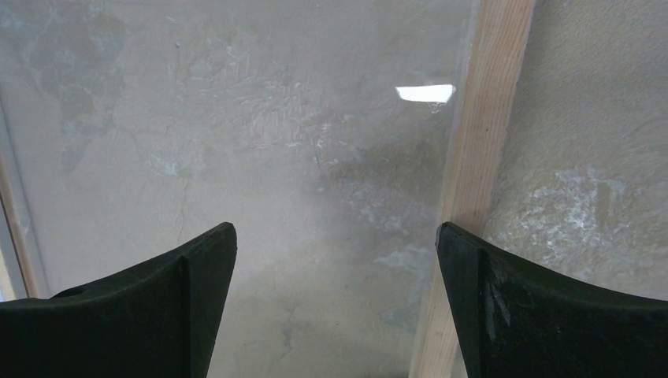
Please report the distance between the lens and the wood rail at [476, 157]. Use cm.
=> around 14.9 cm
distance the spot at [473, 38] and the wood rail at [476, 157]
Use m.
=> around 0.050 m
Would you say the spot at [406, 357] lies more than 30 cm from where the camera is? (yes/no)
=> no
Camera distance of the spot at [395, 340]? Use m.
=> around 0.200 m
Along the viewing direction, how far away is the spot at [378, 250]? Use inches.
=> around 7.3 in
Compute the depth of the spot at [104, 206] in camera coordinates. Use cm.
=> around 23.3 cm
